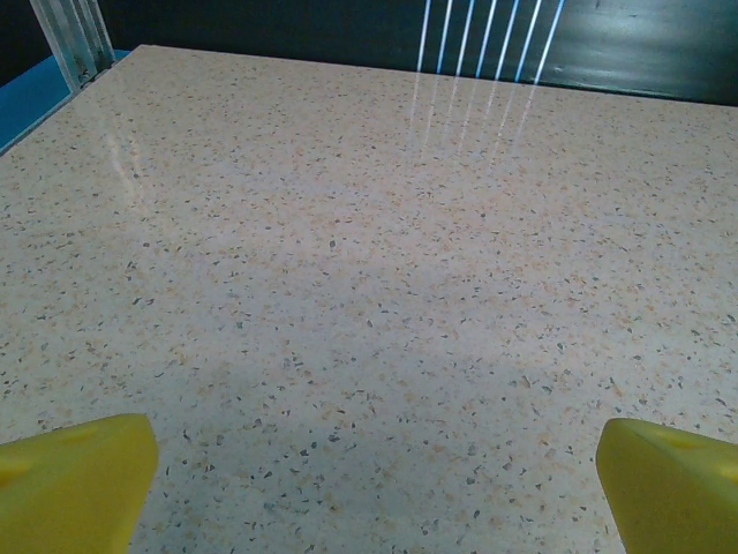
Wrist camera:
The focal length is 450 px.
> Looking at this photo, is the spot at pixel x=224, y=494 farther from the camera than the spot at pixel x=556, y=307?
A: Yes
B: No
B
> From the viewpoint of this shot, is the spot at pixel x=639, y=30 under 20 cm away?
A: No
B: Yes
A
> how much farther is the spot at pixel x=363, y=31 compared to the spot at pixel x=168, y=356
A: 21.2 cm
B: 31.2 cm
C: 67.4 cm
D: 45.9 cm
A
> Which of the two, the spot at pixel x=0, y=427 or the spot at pixel x=118, y=125, is further from the camera?
A: the spot at pixel x=118, y=125
B: the spot at pixel x=0, y=427
A
> dist the spot at pixel x=168, y=356 to the spot at pixel x=224, y=494?
A: 3.1 cm
B: 6.6 cm
C: 1.5 cm
D: 0.7 cm
B
> Estimate the real-world distance between the spot at pixel x=639, y=30 and the spot at pixel x=556, y=307.
A: 10.3 cm
B: 17.7 cm
C: 30.5 cm
C
